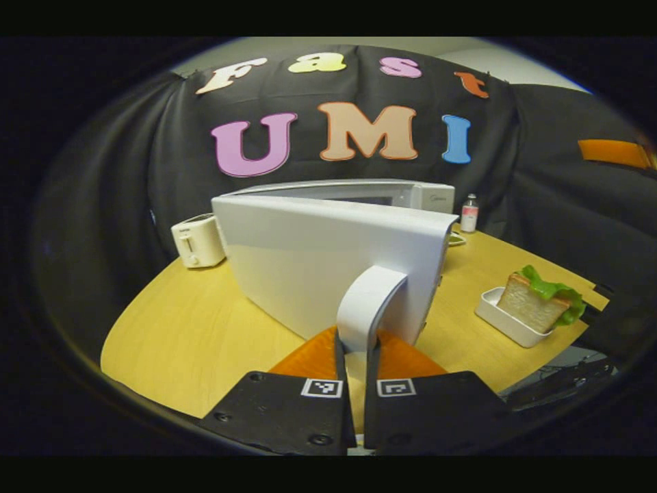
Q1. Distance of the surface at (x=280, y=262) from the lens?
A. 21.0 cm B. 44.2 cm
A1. A

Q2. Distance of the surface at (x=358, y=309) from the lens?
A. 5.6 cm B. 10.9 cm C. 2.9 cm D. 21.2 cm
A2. B

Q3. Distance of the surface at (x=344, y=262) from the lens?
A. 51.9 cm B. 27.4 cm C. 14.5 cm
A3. C

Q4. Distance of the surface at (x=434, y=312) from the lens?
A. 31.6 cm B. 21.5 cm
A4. A

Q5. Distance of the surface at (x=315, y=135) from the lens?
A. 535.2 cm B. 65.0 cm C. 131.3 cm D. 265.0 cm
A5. B

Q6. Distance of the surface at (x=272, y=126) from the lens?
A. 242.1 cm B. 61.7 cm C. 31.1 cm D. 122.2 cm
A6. B

